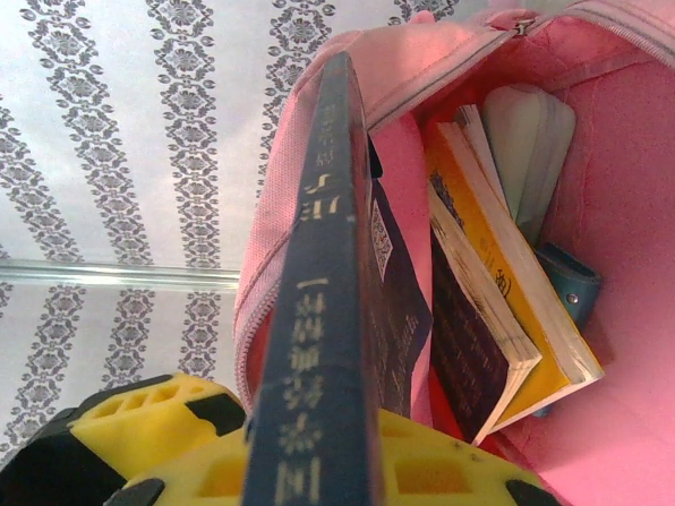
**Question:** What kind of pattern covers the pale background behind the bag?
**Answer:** Stripes of dark floral ornament

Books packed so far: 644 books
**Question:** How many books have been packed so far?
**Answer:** 644 books

**Question:** I'd like to know the distance between the blue book near <324, 271> and the surface at <148, 248>. [centimeters] No need to be exact. Number only.
**Answer:** 88

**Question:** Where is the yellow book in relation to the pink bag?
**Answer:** The yellow book is inside the pink bag.

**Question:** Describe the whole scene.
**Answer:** A yellow and black gripper holds a dark blue book with Chinese characters on its spine, beside an open pink zippered bag. Inside the bag are more books, including a yellow one, along with a pale rounded item and a teal item with a snap. The background is white with ornate dark floral stripes.

